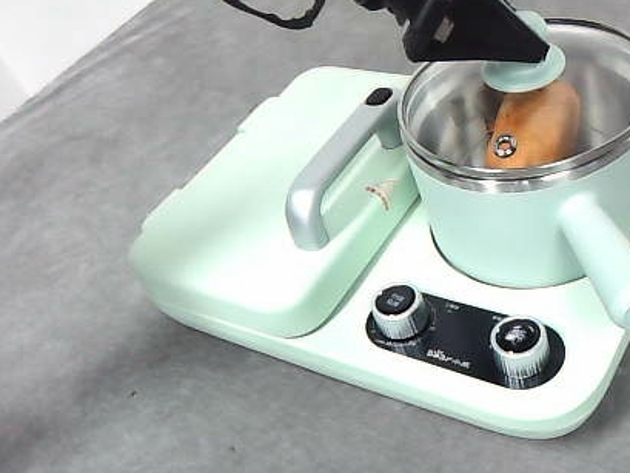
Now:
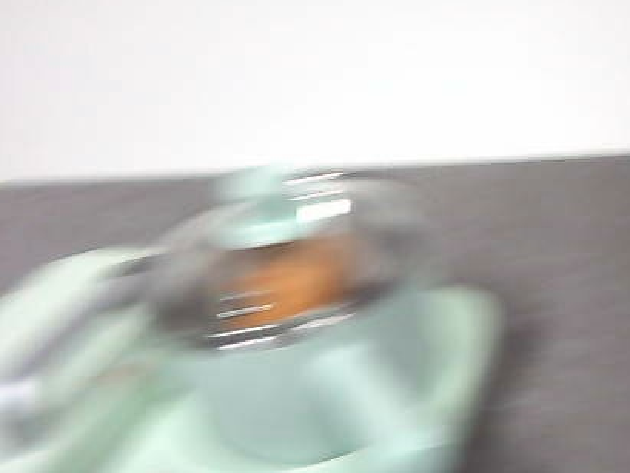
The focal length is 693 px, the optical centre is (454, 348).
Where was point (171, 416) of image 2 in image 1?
[413, 231]
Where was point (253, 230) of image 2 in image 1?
[512, 75]
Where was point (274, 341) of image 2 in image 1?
[527, 187]
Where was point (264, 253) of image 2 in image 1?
[517, 102]
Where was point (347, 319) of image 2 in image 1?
[588, 174]
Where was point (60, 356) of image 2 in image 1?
[338, 172]
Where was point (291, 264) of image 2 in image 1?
[539, 113]
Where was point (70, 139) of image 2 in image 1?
out of view
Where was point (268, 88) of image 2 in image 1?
out of view
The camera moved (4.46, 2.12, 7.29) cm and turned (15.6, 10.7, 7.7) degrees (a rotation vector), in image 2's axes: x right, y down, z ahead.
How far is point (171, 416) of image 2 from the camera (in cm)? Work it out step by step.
Same point in image 1: (413, 231)
Lens distortion: small
Corrected for the turn = (413, 231) rotated by (-15.6, -10.7, -7.7) degrees = (278, 436)
Shift in x = 278 - 171 = 107 px
Pixels from centre = 278 - 454 = -176 px
Depth = (focal length * move right - pixels from centre * move ahead) / shift = (693 * 4.46 - (-176) * 7.29) / 107 = (3090.78 - (-1283.04)) / 107 = 4373.82 / 107 = 40.9 cm
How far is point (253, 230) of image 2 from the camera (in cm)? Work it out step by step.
Same point in image 1: (512, 75)
Lens distortion: small
Corrected for the turn = (512, 75) rotated by (-15.6, -10.7, -7.7) degrees = (360, 279)
Shift in x = 360 - 253 = 107 px
Pixels from centre = 360 - 454 = -94 px
Depth = (focal length * move right - pixels from centre * move ahead) / shift = (693 * 4.46 - (-94) * 7.29) / 107 = (3090.78 - (-685.26)) / 107 = 3776.04 / 107 = 35.3 cm
